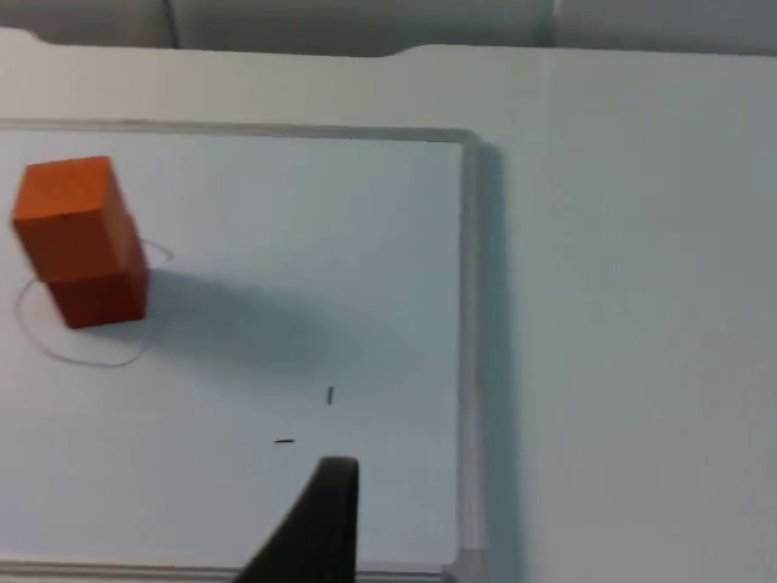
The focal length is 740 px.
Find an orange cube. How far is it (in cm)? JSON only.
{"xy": [74, 227], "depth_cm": 42.9}
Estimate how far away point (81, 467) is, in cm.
42.9
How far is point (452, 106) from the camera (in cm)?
68.0
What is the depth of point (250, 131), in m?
0.65
